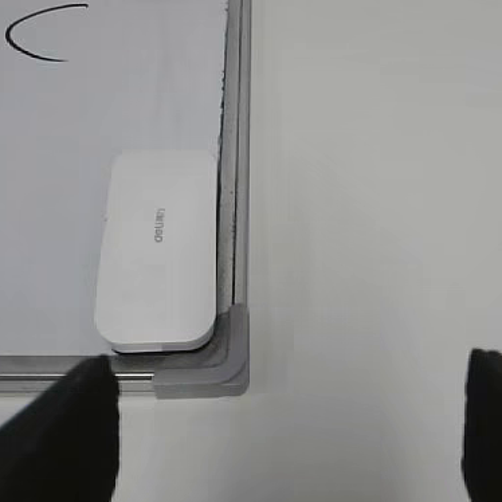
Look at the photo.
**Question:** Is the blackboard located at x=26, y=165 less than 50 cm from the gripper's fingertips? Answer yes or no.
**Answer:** yes

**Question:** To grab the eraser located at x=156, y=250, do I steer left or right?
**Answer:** left

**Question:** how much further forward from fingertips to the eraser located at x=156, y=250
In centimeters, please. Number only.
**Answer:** 22.2

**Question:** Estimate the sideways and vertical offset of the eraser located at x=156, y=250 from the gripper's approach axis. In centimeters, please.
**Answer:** 6.7 to the left and 6.6 down

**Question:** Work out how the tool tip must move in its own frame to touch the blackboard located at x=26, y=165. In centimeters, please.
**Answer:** 16.0 to the left, 4.4 down and 30.8 forward

